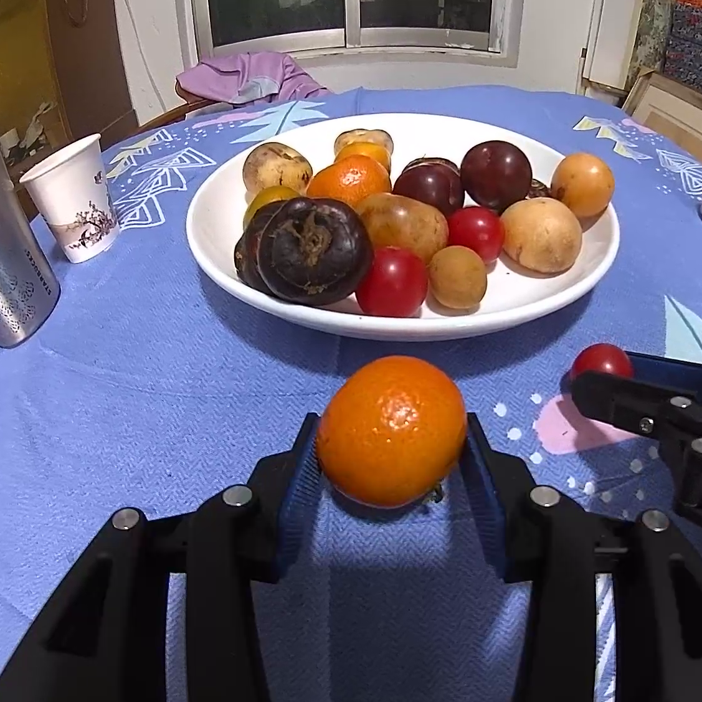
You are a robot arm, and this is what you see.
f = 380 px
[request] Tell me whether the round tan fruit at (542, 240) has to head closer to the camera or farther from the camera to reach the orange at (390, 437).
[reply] closer
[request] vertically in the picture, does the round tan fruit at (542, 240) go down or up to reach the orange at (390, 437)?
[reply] down
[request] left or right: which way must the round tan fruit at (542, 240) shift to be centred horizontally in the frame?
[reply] left
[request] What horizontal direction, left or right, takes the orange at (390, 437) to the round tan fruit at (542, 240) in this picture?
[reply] right
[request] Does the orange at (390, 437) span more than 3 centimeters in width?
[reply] yes
